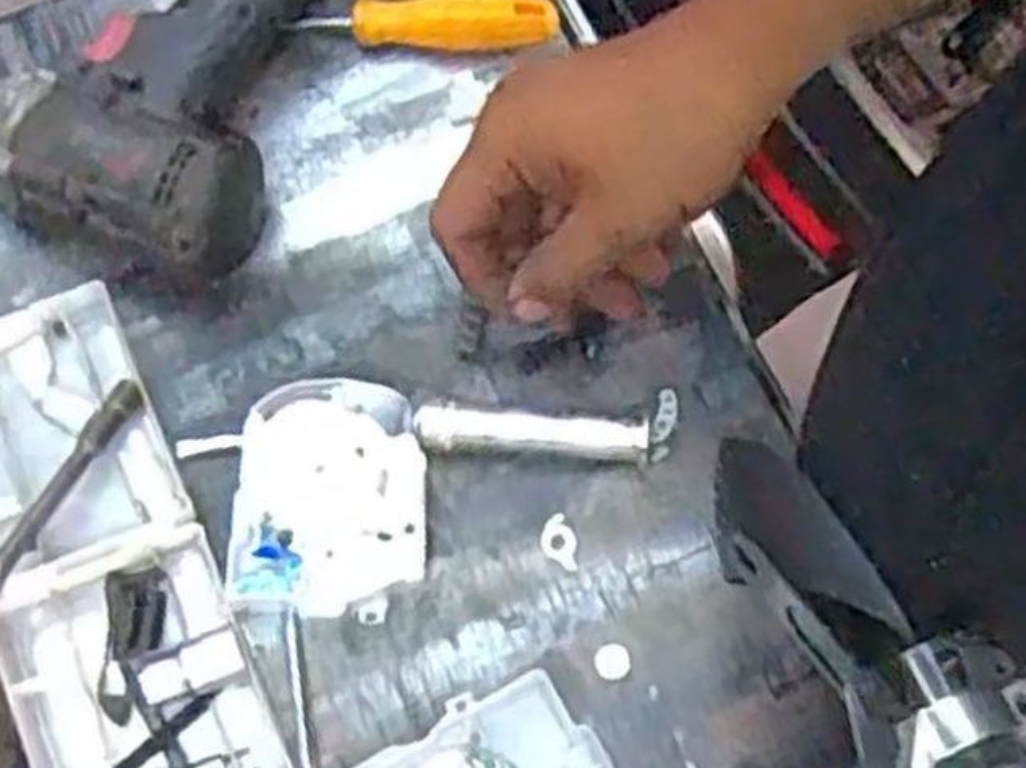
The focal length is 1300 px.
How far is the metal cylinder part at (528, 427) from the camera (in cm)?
52.6
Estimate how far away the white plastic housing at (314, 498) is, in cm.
50.5
